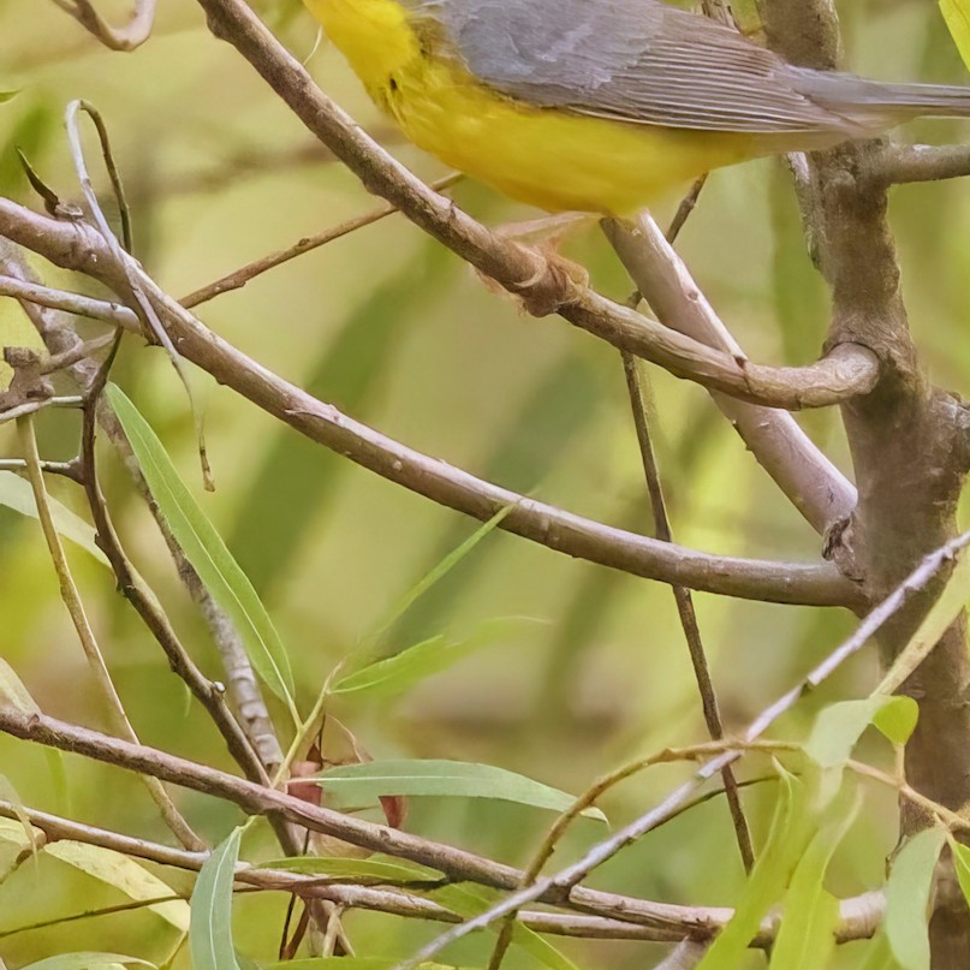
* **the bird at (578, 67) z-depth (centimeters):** 37.0
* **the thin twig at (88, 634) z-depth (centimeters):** 36.6
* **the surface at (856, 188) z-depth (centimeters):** 34.3
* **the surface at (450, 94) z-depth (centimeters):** 36.2
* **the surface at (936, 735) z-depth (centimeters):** 36.3
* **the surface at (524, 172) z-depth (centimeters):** 36.5
